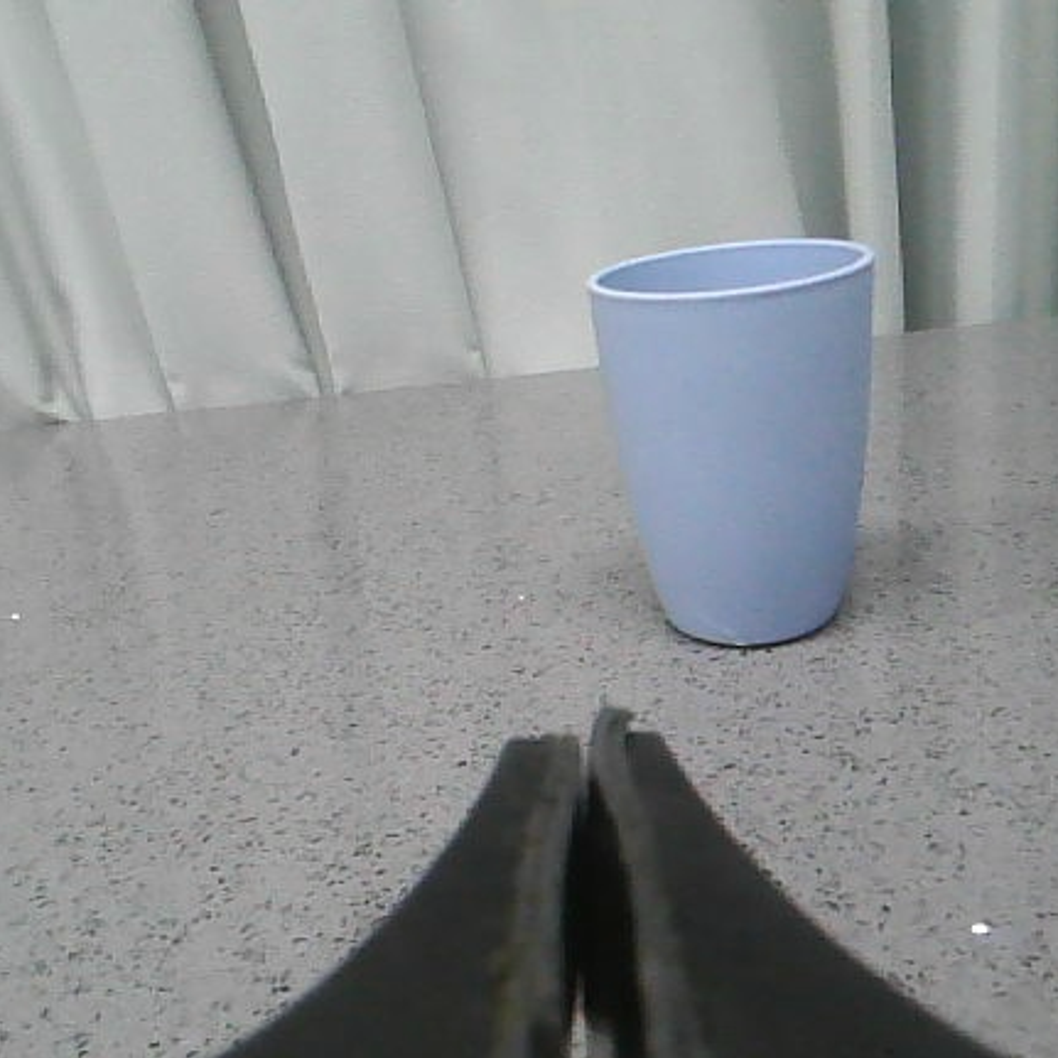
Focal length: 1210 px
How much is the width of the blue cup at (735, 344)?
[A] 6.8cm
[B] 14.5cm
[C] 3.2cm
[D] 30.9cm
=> [A] 6.8cm
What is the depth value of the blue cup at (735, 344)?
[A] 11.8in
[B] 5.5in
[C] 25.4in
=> [A] 11.8in
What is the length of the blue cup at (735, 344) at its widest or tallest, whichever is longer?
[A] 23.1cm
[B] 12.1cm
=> [B] 12.1cm
